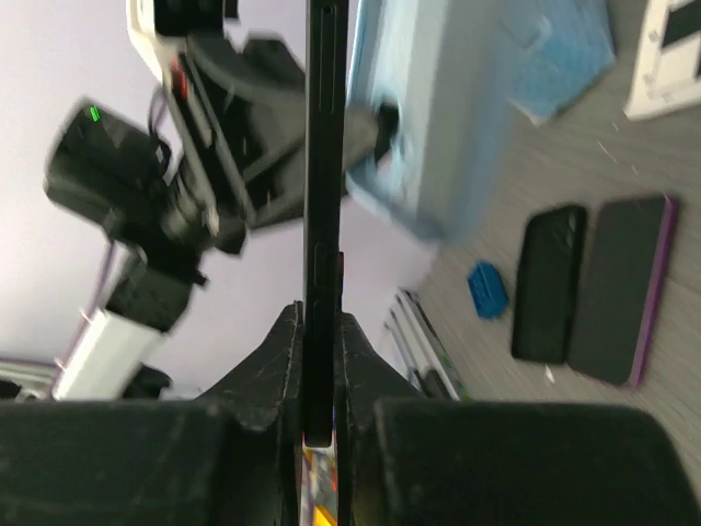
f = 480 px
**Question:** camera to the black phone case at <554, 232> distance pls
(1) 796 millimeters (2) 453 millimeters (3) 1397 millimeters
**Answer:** (2) 453 millimeters

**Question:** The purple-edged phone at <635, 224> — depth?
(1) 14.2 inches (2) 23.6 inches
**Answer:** (1) 14.2 inches

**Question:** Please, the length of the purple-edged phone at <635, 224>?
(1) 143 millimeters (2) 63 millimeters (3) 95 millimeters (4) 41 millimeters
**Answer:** (1) 143 millimeters

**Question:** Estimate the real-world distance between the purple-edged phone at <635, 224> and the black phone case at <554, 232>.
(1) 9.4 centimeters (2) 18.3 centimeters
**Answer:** (1) 9.4 centimeters

